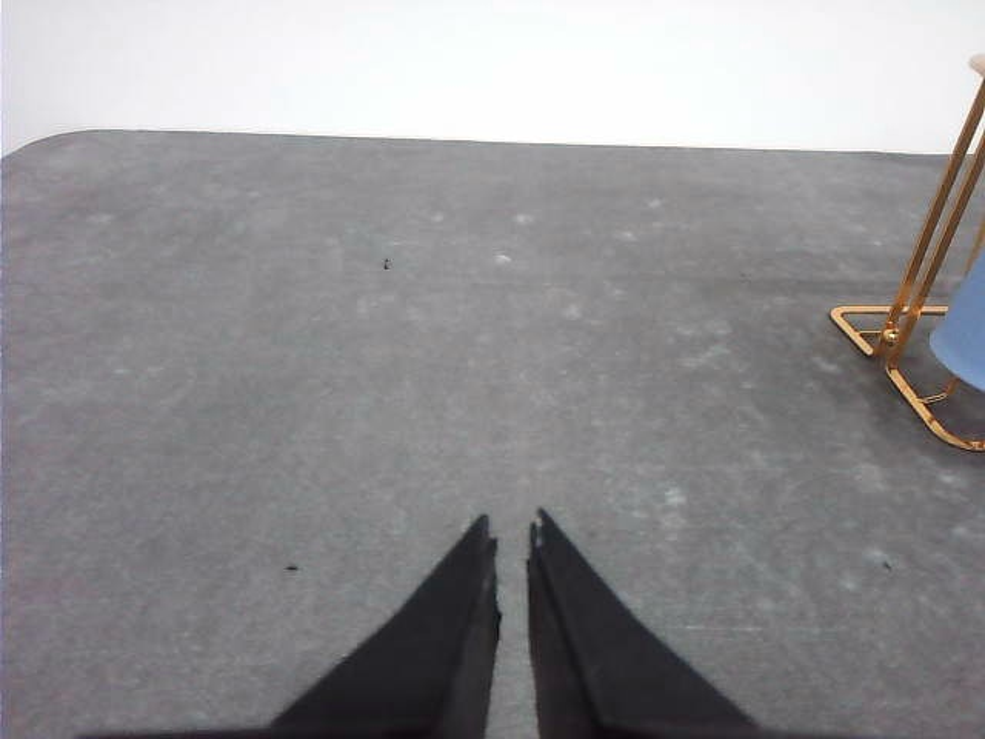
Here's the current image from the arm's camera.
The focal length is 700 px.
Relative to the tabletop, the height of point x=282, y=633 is 0 cm.
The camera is 20 cm above the tabletop.
